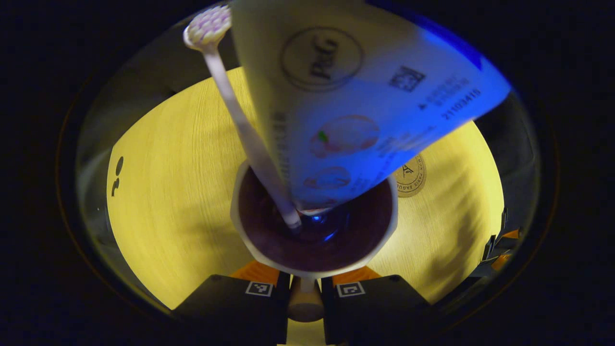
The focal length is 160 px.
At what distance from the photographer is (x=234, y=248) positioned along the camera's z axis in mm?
141

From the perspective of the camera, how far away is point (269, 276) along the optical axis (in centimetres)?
7.2

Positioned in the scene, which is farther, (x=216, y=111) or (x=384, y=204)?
(x=216, y=111)

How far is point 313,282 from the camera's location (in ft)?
0.23

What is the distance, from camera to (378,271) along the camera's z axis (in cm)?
13.9

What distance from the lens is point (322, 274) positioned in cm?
7.1

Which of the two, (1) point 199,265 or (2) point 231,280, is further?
(1) point 199,265

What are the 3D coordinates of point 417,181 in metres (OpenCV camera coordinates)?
(0.151, 0.009, 0.170)

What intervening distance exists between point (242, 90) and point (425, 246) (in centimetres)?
38.9

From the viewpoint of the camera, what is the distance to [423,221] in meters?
0.16

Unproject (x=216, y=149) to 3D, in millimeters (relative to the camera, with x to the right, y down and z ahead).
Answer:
(-115, -38, 169)

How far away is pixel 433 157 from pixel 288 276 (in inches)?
10.28

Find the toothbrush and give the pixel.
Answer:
(240, 120)

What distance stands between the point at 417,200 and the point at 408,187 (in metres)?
0.03

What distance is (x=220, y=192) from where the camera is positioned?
15.6cm

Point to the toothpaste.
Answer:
[356, 95]

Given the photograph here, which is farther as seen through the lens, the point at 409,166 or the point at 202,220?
the point at 409,166

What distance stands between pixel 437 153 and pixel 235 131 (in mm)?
312

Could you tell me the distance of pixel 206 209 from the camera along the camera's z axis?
150 millimetres
